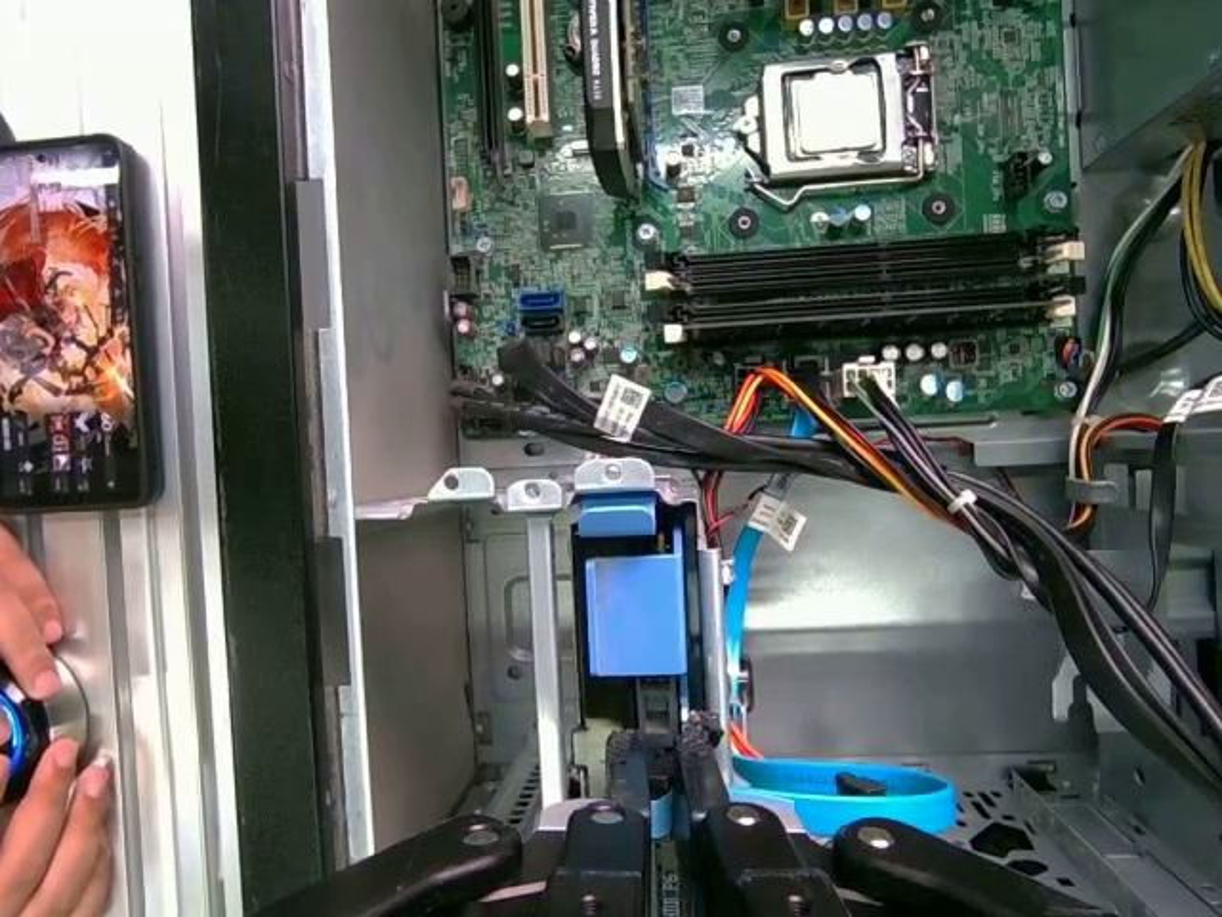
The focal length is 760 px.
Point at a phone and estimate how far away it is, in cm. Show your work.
Location: (67, 318)
Edges: (80, 138), (80, 509)
Apparent size = 509 − 138 = 371 px
Actual size ≈ 16.6 cm
Depth = focal length × actual size ÷ apparent size = 760 × 16.6 ÷ 371 = 34.0 cm
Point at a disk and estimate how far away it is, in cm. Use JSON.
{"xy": [634, 614], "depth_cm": 16.5}
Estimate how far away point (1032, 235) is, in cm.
27.9
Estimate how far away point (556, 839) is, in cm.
11.1
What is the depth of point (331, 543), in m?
0.160
